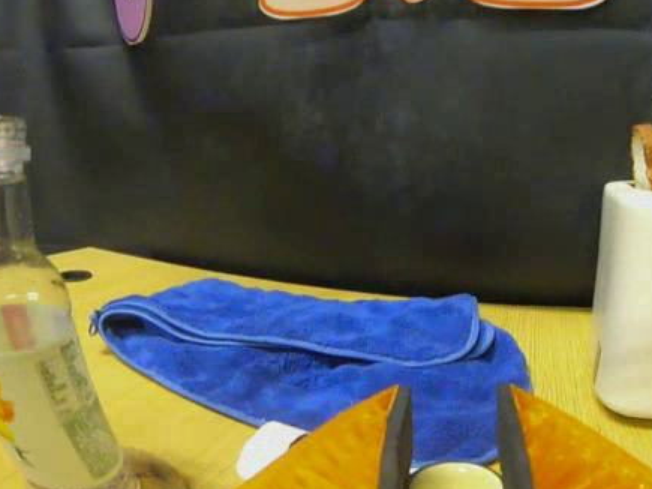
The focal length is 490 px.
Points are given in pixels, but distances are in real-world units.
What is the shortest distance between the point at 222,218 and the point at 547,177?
410mm

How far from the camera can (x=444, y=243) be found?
20.81 inches

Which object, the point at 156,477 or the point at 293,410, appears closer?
the point at 156,477

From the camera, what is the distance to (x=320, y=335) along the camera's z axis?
39.0 cm

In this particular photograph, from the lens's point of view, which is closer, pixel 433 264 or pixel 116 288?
pixel 433 264

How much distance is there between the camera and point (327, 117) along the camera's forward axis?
20.45 inches

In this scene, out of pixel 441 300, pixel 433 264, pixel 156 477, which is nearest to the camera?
pixel 156 477

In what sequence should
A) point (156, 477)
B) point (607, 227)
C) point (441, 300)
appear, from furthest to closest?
point (441, 300) → point (607, 227) → point (156, 477)

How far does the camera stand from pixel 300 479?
95mm

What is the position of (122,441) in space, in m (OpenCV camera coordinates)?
(-0.144, 0.149, 0.277)

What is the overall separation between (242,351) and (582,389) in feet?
0.890

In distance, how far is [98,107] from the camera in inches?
25.04

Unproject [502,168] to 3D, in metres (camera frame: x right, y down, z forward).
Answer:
(0.182, -0.088, 0.465)

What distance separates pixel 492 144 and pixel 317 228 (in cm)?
23.9

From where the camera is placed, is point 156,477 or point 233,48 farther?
point 233,48

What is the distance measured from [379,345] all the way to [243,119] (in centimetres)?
34.8

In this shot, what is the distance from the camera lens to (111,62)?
1.969 ft

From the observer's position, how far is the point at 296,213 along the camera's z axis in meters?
0.588

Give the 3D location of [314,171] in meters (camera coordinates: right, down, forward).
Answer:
(-0.015, -0.094, 0.553)

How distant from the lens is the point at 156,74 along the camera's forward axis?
1.904ft

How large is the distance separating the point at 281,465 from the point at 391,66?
1.519 ft

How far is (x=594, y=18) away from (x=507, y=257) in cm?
31.0

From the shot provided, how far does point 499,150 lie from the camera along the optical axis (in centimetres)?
45.9
